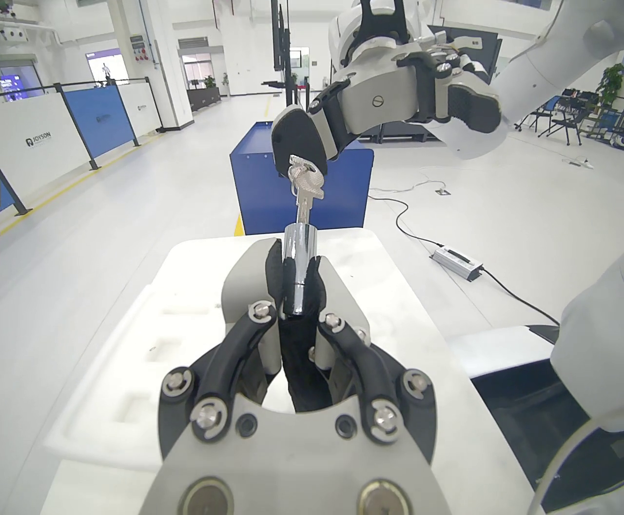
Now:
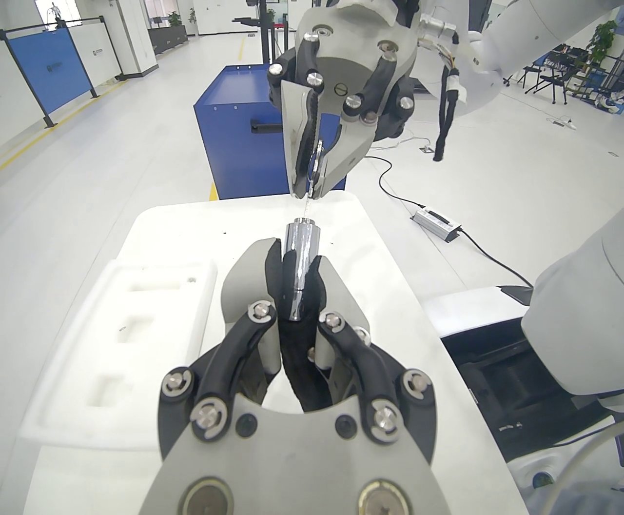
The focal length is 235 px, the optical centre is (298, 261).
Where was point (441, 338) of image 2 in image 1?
[471, 379]
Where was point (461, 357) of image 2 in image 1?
[493, 401]
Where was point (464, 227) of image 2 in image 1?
[486, 267]
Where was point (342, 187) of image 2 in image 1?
[360, 225]
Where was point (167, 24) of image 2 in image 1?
[203, 86]
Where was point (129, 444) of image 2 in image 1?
[150, 462]
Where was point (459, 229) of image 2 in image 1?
[481, 268]
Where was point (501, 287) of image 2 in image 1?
[529, 327]
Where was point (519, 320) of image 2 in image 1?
[549, 358]
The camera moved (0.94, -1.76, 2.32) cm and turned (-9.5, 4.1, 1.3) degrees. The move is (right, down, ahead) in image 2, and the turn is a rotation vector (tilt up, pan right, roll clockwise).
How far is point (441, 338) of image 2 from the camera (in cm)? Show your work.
Match in image 1: (471, 379)
Lens distortion: too large to triangulate
Depth ≈ 64.1 cm
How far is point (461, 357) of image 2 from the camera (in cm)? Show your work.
Match in image 1: (493, 401)
Lens distortion: too large to triangulate
Depth ≈ 68.9 cm
